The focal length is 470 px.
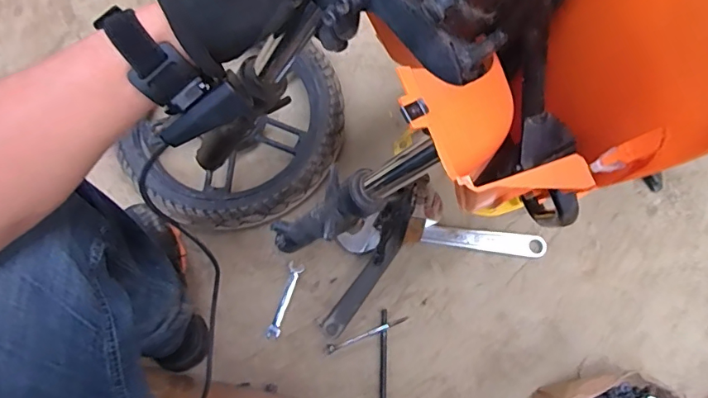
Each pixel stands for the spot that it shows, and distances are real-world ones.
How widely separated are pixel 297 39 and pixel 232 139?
196mm

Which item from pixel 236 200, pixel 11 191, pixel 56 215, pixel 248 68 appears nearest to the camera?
pixel 11 191

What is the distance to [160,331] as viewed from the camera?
64.2 centimetres

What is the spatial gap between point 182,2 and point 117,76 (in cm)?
6.2

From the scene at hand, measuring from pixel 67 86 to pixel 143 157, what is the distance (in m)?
0.54

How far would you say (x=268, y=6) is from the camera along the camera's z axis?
0.986ft

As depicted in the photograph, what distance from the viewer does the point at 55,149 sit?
0.30 metres

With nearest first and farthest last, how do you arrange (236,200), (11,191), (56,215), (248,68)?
1. (11,191)
2. (56,215)
3. (248,68)
4. (236,200)

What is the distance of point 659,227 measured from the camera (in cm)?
80.0

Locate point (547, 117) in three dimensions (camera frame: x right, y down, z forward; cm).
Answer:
(15.8, -6.6, 38.3)

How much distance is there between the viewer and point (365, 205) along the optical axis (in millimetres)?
449

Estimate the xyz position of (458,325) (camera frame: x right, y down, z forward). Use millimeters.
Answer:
(174, 210, 768)

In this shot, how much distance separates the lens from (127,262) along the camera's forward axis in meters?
0.52

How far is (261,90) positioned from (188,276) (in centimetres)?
47.9

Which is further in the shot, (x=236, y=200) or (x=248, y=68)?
(x=236, y=200)

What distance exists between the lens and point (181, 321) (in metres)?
0.68

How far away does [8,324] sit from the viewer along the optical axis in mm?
352

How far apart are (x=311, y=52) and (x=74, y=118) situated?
58.1 centimetres

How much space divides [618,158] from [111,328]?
16.06 inches

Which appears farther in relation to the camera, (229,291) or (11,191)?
(229,291)

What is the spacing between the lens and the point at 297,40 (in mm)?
377

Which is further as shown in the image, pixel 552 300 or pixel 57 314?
pixel 552 300

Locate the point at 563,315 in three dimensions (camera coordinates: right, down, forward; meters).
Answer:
(0.350, 0.194, 0.767)
